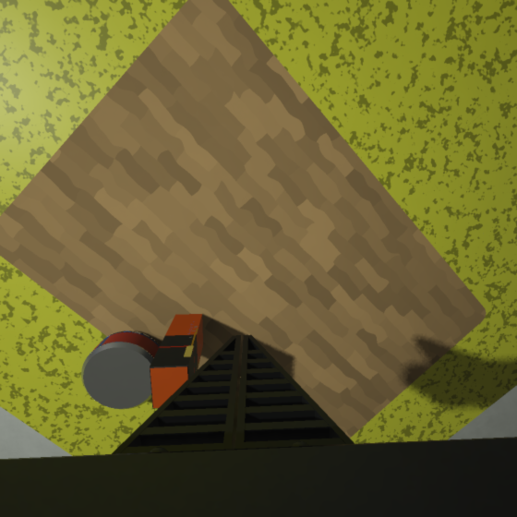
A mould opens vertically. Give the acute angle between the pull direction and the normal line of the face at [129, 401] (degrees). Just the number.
0
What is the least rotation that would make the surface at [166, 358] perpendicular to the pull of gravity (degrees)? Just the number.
90
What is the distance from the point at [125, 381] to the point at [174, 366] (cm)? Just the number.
12.1
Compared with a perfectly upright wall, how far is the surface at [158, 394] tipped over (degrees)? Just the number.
90
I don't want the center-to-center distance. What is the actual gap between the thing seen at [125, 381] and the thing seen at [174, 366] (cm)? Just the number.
1.8
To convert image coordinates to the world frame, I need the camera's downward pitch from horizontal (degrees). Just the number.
77
